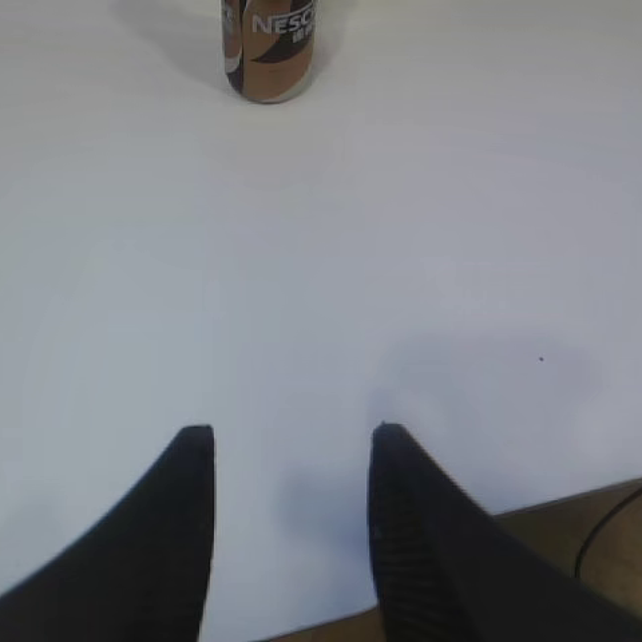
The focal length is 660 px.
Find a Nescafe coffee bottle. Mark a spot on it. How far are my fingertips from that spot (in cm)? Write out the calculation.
Where the fingertips would meet: at (292, 472), depth ≈ 12.0 cm
Nescafe coffee bottle: at (266, 32), depth ≈ 40.2 cm
Ahead = object depth - fingertip depth = 40.2 - 12.0 = 28.2 cm
Right of the fingertips ≈ -1.0 cm
Down from the fingertips ≈ -19.4 cm
Total distance = sqrt(ahead^2 + right^2 + down^2) = sqrt(28.2^2 + (-1.0)^2 + (-19.4)^2) = 34.2 cm
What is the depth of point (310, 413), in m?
0.346
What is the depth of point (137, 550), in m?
0.078
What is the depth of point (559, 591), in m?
0.070
